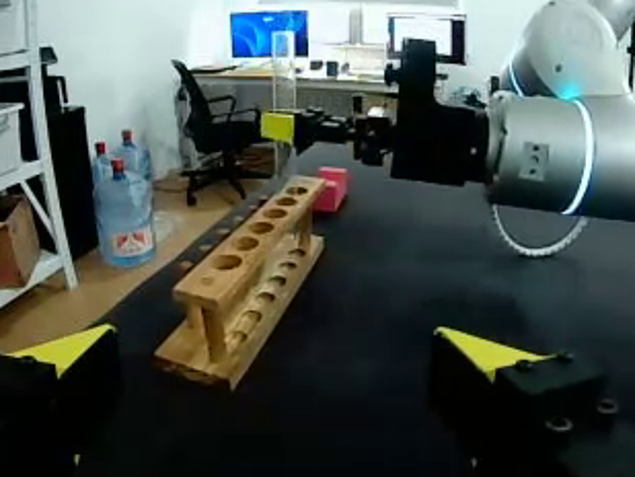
(1) The point at (15, 192) and the point at (103, 233): which is further from the camera? Tell me briefly.
Solution: The point at (103, 233) is further away.
(2) Which has more distance from the camera: the point at (481, 79) or the point at (323, 323)? Tell me briefly.
Solution: Farther: the point at (481, 79)
(3) Check if the point at (17, 272) is closer to camera than the point at (333, 307).
Solution: no
(4) distance camera the point at (520, 255)
Tell me briefly.
Solution: About 0.49 m from the camera.
(5) Measure how far the point at (323, 323) and the point at (481, 79) are from each other. Tell me briefly.
Solution: roughly 2.65 m
